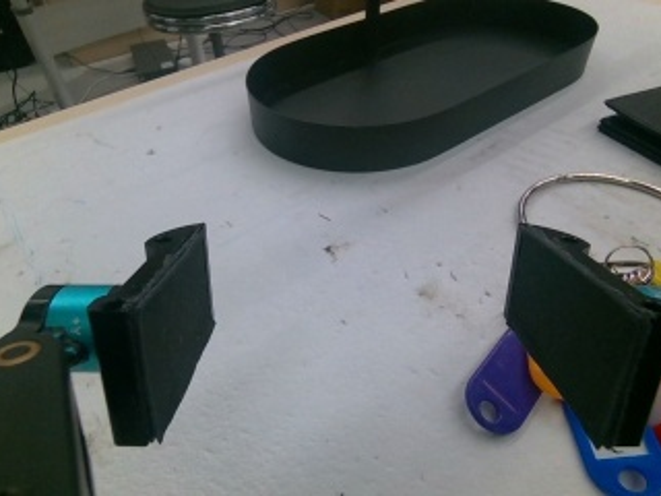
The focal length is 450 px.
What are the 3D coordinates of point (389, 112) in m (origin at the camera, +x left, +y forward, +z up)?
(-0.042, 0.322, 0.097)

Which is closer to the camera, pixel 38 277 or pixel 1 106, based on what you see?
pixel 38 277

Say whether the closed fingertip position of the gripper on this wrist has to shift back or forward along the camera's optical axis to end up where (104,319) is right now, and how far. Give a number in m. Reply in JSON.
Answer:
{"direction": "back", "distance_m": 0.045}

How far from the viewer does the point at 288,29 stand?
236.4cm

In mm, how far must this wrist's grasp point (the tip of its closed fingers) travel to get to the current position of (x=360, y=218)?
126

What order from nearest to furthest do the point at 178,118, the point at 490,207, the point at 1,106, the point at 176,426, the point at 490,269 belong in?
the point at 176,426
the point at 490,269
the point at 490,207
the point at 178,118
the point at 1,106

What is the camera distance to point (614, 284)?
7.7cm

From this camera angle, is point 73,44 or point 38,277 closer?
point 38,277

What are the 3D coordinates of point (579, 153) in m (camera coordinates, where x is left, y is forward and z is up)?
(-0.150, 0.272, 0.057)

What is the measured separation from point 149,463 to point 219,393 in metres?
0.032

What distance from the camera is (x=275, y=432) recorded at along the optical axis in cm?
15.4

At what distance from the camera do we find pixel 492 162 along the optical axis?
0.883 ft

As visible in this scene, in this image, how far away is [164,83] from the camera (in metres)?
0.391

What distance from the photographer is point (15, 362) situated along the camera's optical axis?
0.061 metres

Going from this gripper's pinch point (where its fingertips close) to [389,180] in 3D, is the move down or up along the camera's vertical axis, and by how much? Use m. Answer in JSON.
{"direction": "up", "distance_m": 0.046}

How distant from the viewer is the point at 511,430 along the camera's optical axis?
148 millimetres

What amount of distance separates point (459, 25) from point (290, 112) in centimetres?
21.9

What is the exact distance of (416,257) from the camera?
214mm

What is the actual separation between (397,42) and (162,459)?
15.24 inches

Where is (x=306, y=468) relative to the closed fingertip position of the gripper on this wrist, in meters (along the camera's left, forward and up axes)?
(0.015, 0.032, -0.064)

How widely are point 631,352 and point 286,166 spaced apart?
0.752 ft

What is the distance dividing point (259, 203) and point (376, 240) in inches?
2.83

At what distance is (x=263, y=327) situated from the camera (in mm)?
188

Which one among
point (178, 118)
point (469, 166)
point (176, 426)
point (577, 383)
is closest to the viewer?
point (577, 383)

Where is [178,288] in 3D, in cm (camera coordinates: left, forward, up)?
(2.9, 8.5, -0.8)

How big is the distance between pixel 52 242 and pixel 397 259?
18.2 cm
